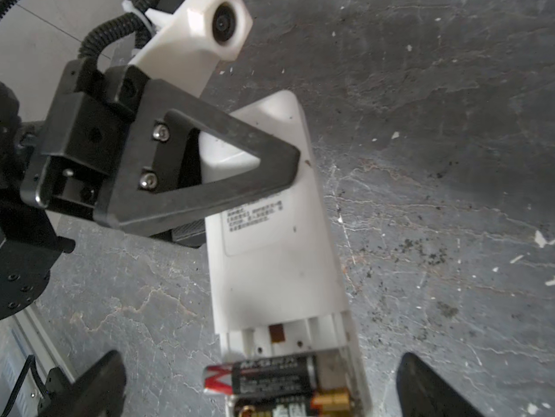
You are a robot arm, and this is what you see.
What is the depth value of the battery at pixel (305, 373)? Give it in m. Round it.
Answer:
0.10 meters
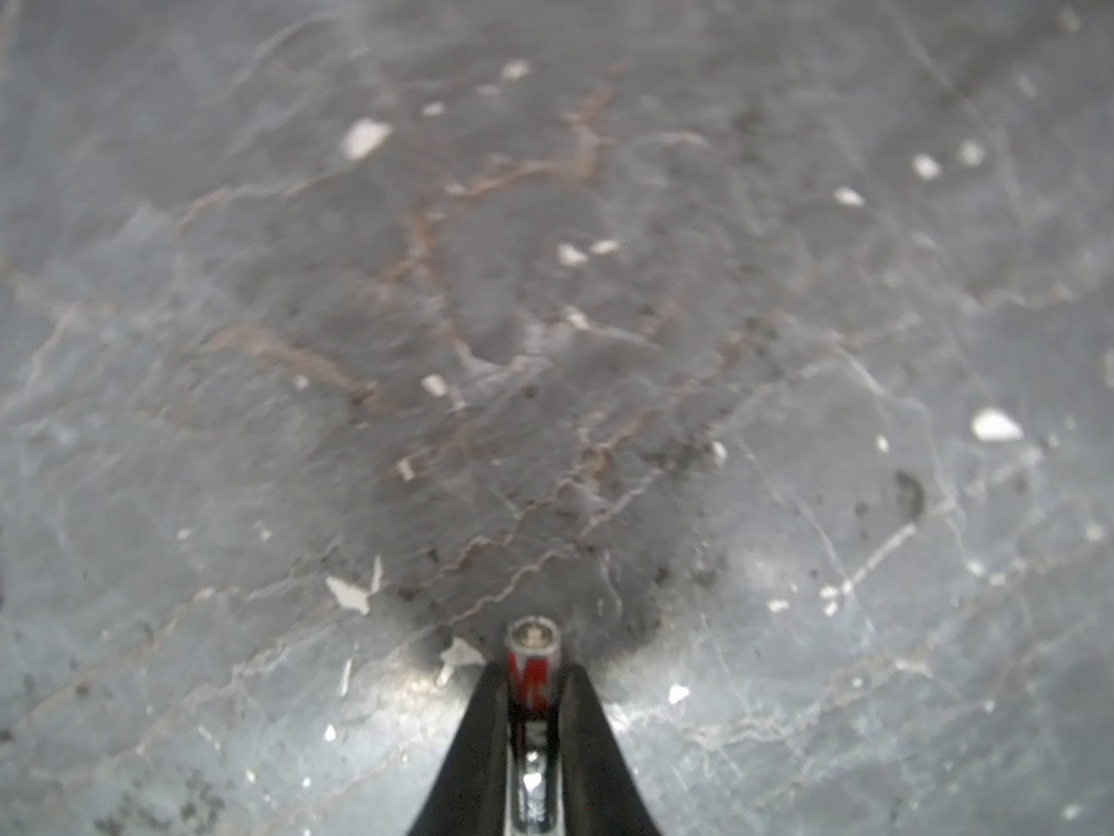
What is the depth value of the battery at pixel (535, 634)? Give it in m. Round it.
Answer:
0.09 meters
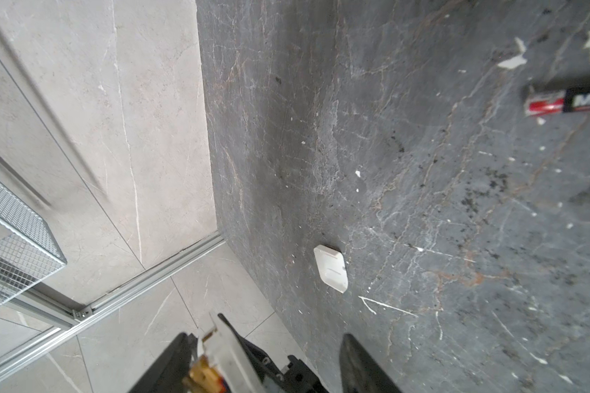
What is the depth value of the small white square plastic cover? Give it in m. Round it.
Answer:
0.29 meters
